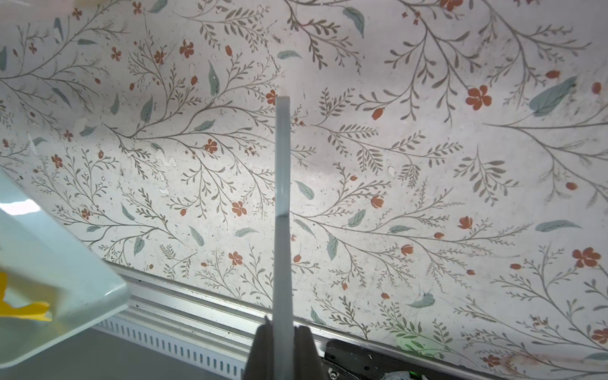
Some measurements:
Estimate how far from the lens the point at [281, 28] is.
approximately 24 centimeters
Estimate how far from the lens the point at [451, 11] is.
approximately 22 centimeters
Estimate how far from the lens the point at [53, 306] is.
approximately 14 centimeters
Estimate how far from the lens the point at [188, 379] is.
approximately 39 centimeters
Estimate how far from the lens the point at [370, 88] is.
approximately 24 centimeters
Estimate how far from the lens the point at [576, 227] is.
approximately 24 centimeters
